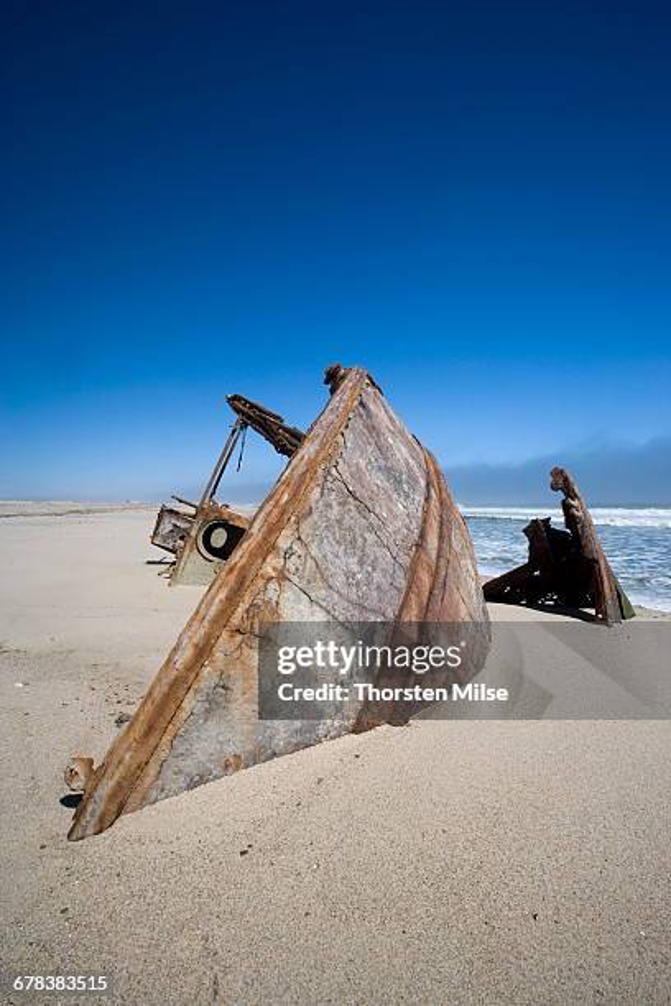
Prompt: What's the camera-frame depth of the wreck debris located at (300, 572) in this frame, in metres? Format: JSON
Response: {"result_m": 3.30}

